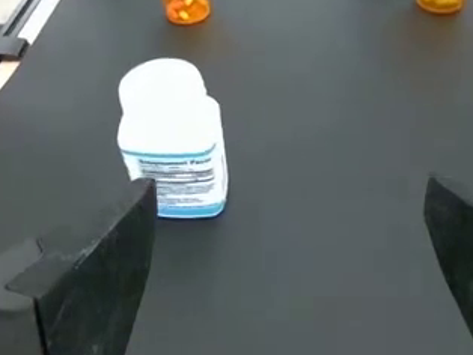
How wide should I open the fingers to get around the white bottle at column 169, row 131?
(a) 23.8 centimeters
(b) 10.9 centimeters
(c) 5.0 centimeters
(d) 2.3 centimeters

c

